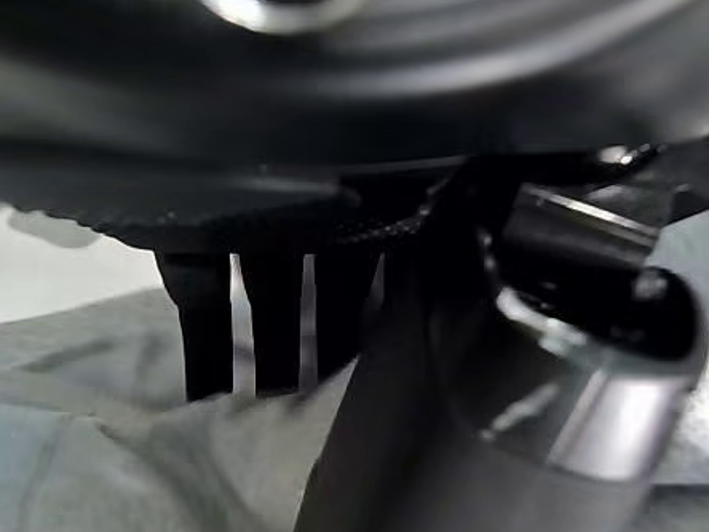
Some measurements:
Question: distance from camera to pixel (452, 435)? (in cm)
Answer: ~6.6cm.

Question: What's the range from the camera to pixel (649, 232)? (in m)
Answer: ~0.067m.

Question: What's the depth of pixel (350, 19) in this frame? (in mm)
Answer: ~50mm.

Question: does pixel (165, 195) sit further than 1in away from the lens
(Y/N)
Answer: Y.

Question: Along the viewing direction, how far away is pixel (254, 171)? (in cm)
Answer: ~6.2cm.

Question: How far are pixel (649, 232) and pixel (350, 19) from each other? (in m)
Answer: ~0.048m.

